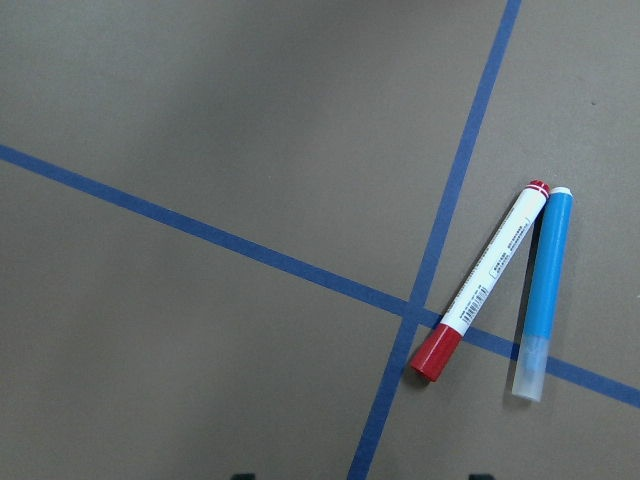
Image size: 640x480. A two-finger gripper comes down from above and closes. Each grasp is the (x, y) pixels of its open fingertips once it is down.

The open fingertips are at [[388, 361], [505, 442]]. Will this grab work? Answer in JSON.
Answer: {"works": false, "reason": "off_balance"}

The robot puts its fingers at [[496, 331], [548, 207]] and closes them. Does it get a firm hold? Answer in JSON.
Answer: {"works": false, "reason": "finger_hits_object"}

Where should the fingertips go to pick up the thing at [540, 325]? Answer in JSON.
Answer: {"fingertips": [[458, 256], [570, 328]]}

